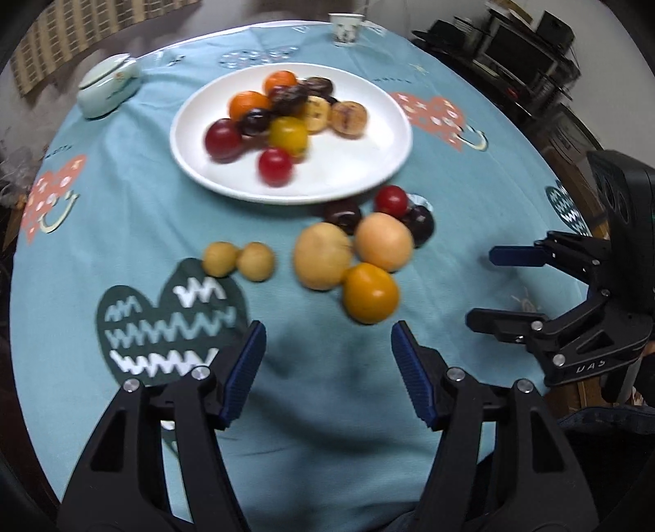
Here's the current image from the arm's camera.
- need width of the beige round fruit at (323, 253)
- Approximately 0.037 metres.
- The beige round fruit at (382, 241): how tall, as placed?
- Its top is 0.035 metres up.
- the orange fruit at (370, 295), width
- Somewhere near 0.038 metres.
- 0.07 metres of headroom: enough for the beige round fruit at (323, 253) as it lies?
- yes
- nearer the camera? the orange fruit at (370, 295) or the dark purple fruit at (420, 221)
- The orange fruit.
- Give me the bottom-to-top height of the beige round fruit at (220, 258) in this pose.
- It's 0.016 metres tall.
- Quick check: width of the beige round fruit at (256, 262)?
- roughly 0.026 metres
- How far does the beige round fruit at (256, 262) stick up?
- Its top is 0.017 metres up.
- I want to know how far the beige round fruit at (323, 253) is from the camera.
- It's roughly 0.155 metres from the lens.
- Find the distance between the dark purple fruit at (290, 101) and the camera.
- About 0.191 metres.
